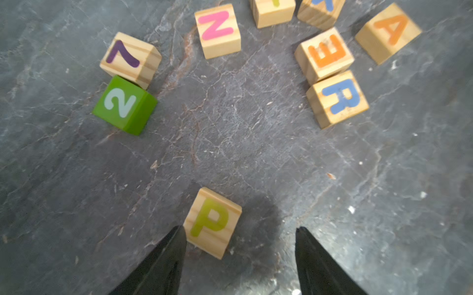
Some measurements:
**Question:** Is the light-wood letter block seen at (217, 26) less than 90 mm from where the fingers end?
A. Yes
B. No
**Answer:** B

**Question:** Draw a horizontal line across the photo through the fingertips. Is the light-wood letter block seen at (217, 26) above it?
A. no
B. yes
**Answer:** B

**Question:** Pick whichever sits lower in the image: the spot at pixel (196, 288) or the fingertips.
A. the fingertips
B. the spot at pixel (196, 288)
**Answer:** B

